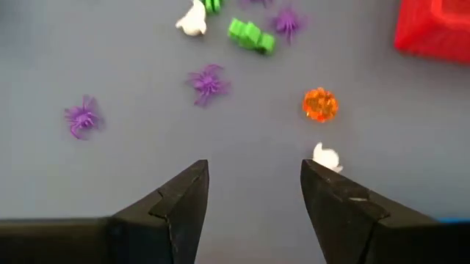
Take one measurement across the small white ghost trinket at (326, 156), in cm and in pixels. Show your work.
True size ≈ 1.9 cm
Opposite edges: (313, 149), (338, 163)
Apparent size = √((338 − 313)² + (163 − 149)²) = 29 px
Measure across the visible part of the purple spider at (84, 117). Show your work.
True size ≈ 2.3 cm
Opposite edges: (75, 106), (92, 128)
Apparent size = √((92 − 75)² + (128 − 106)²) = 28 px
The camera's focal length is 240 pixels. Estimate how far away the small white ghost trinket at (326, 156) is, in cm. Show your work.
Depth = focal length × true size / apparent size = 240 × 1.9 / 29 = 15.7 cm
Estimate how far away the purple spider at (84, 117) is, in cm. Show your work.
Depth = focal length × true size / apparent size = 240 × 2.3 / 28 = 19.7 cm
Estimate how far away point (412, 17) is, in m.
0.146
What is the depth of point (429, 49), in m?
0.159
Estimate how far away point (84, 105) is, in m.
0.185
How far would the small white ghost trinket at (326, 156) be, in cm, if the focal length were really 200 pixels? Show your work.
Depth = focal length × true size / apparent size = 200 × 1.9 / 29 = 13.1 cm
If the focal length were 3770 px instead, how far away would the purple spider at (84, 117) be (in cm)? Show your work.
Depth = focal length × true size / apparent size = 3770 × 2.3 / 28 = 309.7 cm
